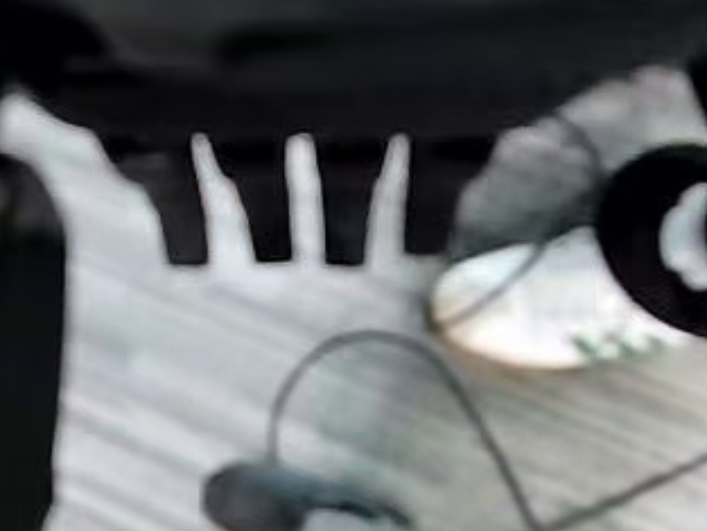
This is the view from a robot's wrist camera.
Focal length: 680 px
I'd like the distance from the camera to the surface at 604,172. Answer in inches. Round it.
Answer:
Around 22 inches
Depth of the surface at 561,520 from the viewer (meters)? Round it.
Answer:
Around 0.53 meters
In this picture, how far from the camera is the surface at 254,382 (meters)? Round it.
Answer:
Around 0.57 meters
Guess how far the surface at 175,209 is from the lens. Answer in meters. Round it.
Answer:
Around 0.13 meters
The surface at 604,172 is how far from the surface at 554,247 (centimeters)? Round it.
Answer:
Around 9 centimeters
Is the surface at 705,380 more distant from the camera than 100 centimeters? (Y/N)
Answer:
N
